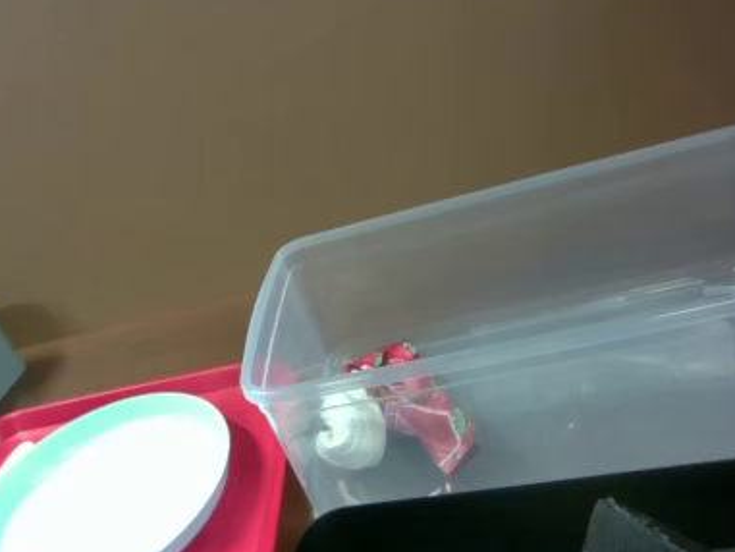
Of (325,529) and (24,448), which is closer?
(325,529)

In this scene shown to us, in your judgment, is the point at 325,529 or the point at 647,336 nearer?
the point at 647,336

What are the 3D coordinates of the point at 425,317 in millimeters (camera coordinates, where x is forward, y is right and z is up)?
(456, 40, -30)

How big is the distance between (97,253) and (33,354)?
14.3 cm

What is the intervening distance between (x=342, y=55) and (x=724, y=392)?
0.391m

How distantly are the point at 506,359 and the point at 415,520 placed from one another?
0.084m

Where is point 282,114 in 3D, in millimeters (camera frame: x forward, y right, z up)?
(558, -77, 143)

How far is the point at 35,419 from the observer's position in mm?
490

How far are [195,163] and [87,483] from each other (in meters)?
0.303

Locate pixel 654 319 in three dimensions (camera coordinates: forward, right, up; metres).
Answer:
(0.255, 0.109, -0.017)

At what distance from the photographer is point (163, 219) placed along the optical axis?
1.968ft

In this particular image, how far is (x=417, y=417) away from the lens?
28.5 cm

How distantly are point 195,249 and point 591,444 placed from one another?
43.8cm

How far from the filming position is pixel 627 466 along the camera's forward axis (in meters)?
0.294

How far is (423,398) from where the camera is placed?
27.8cm

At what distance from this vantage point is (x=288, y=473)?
373mm

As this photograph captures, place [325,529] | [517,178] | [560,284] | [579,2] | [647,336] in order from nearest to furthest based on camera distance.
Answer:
[647,336], [325,529], [560,284], [579,2], [517,178]

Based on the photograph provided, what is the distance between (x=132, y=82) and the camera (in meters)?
0.543

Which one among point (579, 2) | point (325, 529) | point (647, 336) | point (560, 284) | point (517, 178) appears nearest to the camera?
point (647, 336)

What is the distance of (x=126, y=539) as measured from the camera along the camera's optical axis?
1.157ft

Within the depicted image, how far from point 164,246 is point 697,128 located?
0.491 metres

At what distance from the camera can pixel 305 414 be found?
11.36 inches

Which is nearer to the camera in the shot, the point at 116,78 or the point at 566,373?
the point at 566,373
